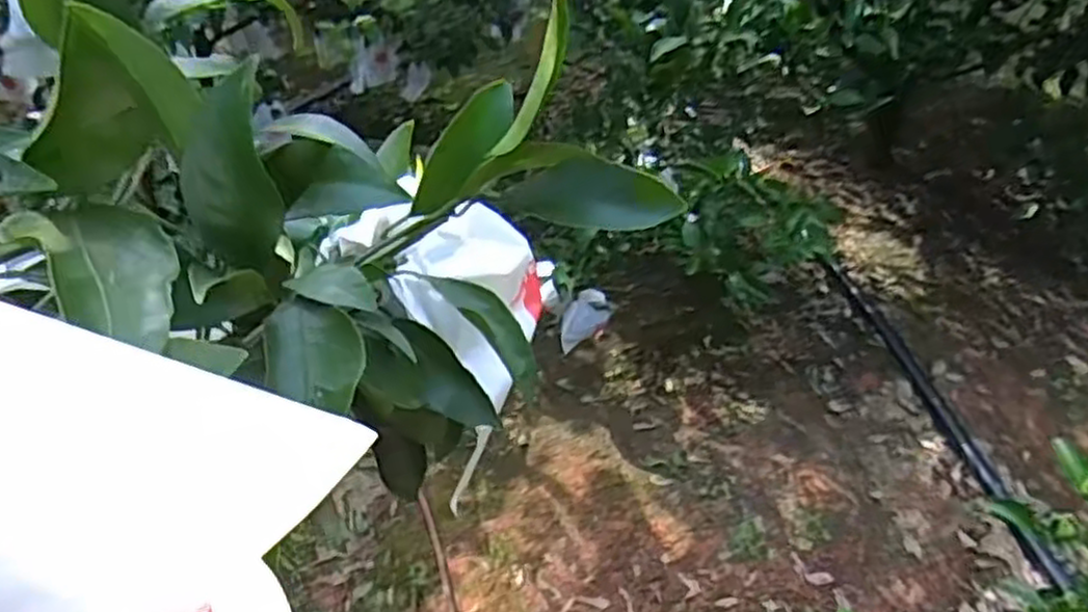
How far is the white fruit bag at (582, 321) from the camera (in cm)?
171.4
